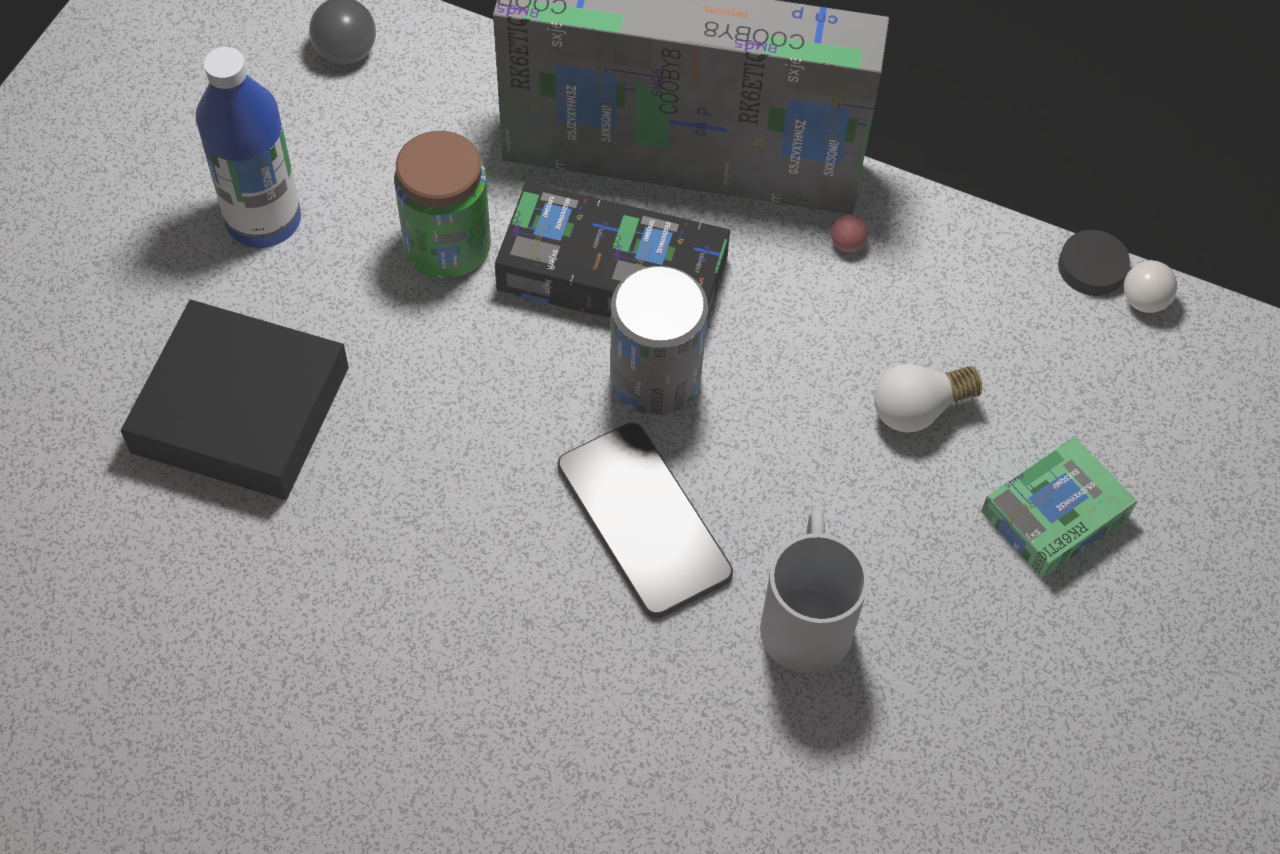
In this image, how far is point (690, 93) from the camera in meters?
1.531

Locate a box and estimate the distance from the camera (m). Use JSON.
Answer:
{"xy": [599, 249], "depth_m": 1.557}

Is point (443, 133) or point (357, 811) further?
point (443, 133)

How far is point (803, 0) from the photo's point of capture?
285.2 centimetres

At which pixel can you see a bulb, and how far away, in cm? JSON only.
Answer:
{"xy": [921, 394], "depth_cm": 148.4}

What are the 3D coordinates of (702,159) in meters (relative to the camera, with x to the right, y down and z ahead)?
(0.052, -0.225, 1.602)

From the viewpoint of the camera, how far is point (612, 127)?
1586 mm

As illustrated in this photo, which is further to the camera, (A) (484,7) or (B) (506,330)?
(A) (484,7)

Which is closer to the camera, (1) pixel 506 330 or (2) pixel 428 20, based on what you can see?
(1) pixel 506 330

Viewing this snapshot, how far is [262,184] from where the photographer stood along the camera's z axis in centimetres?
153.1

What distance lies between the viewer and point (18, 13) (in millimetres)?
2806

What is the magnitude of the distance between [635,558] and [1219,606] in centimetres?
44.7

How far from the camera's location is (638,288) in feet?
4.781

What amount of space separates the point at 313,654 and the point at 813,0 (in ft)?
5.637

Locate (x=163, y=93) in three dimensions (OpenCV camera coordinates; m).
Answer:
(-0.420, -0.294, 1.681)

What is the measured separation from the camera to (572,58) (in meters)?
1.519

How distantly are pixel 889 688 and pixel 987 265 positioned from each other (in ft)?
1.301

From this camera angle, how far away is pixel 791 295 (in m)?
1.589

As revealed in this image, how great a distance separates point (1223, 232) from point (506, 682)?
160.8 centimetres
